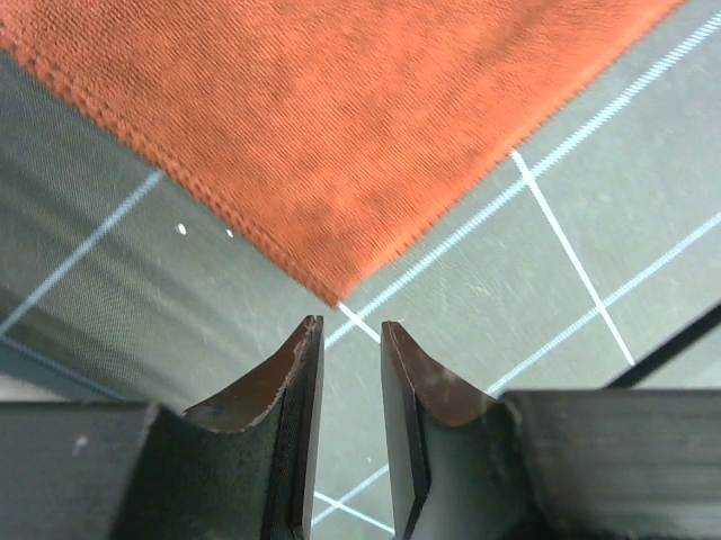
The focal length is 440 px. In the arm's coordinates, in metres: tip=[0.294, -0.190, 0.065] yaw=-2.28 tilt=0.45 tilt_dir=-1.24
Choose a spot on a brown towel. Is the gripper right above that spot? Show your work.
Brown towel: at (329, 124)
Spot straight below the gripper: (332, 280)
Offset right in the image ≈ 0.001 m
Offset up in the image ≈ 0.060 m
Image right, in the arm's axes = (cos(yaw), sin(yaw)) = (cos(-2.28), sin(-2.28)) = (-0.651, -0.759)
Image up, in the arm's axes = (-sin(yaw), cos(yaw)) = (0.759, -0.651)
Move = offset right × image right + offset up × image up = 0.001 × (-0.651, -0.759) + 0.060 × (0.759, -0.651) = (0.045, -0.040) m
Goal = tip + move = (0.294, -0.190) + (0.045, -0.040) = (0.339, -0.230) m
Length of the move = √(0.045² + (-0.040)²) = 0.060 m
Lined up (within 0.02 m)? 0.060 ≥ 0.02, so no
